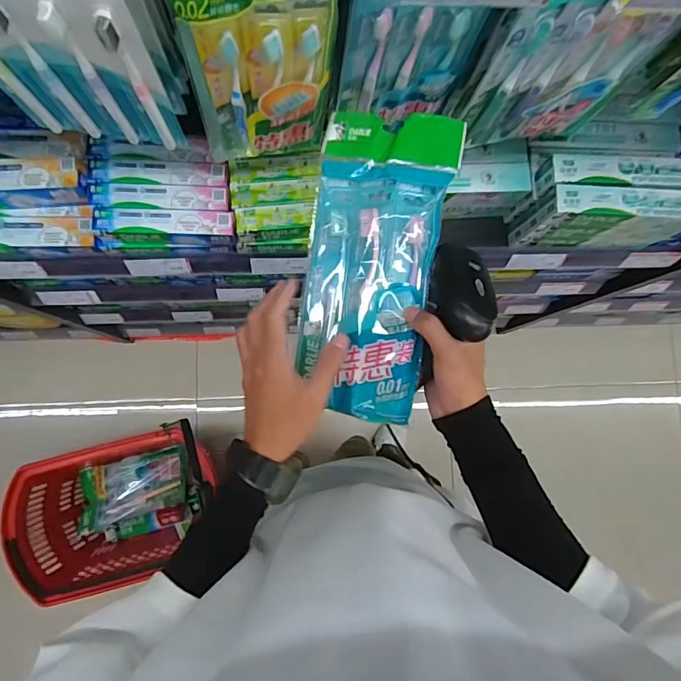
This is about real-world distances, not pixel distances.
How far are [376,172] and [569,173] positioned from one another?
332 mm

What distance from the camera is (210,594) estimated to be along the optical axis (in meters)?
0.363

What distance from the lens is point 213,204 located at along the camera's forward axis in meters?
0.640

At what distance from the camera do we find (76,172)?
60.9 centimetres

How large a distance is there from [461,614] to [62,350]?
4.959 feet

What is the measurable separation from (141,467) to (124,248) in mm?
732

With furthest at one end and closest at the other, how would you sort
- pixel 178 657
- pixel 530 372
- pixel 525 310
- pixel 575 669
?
pixel 530 372 → pixel 525 310 → pixel 178 657 → pixel 575 669

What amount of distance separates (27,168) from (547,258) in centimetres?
76.9

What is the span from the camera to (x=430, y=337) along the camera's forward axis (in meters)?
0.409

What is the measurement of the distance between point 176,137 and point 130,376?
120.5 cm

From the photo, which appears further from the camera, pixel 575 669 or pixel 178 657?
pixel 178 657

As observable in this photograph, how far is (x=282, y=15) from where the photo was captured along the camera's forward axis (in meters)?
0.386

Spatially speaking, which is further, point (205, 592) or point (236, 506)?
point (236, 506)

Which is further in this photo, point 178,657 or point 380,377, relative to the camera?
point 380,377

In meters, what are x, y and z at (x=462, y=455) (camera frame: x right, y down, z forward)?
(0.116, 0.109, 0.442)

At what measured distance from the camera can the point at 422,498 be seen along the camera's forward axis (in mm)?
421

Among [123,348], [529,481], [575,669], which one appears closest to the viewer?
[575,669]

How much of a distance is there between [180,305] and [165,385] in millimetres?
568

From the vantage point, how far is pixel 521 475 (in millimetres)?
423

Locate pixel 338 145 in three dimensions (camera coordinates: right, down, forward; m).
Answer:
(-0.002, -0.189, 0.449)

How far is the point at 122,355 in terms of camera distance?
1.492 metres

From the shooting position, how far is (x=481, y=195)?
67.0cm

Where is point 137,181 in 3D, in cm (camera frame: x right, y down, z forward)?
(-27.7, -21.7, 63.4)
